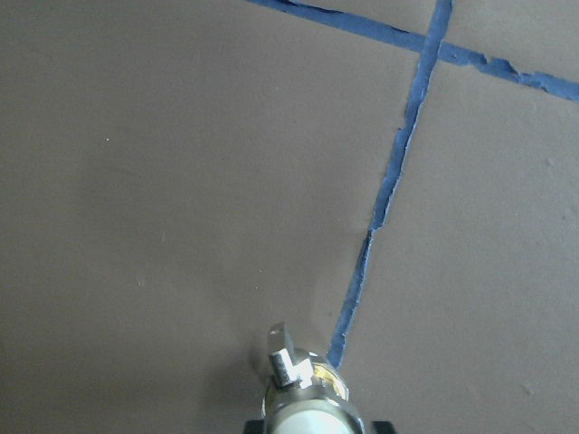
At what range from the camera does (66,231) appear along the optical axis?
0.763 ft

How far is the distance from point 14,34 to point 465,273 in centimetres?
28.3

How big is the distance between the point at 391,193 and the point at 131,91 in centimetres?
15.4

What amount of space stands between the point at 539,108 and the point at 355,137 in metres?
0.10

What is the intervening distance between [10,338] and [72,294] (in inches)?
1.70

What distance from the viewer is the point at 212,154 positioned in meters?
0.23

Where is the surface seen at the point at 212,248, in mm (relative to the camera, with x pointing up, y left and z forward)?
(-16, 43, 232)

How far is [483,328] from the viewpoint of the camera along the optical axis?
232 mm

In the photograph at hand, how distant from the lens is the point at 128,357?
233mm

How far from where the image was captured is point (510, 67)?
231 mm

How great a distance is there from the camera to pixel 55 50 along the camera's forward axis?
232mm

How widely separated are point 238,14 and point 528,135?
173 mm

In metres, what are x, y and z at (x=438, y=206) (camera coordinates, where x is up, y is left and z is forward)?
(0.007, -0.082, 0.232)

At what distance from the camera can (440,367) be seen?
0.23 meters

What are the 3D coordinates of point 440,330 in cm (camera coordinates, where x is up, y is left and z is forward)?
(-6.1, -8.3, 23.2)

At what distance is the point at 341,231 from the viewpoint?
232 millimetres

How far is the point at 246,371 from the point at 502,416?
14.4cm

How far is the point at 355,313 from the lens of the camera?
0.23 metres
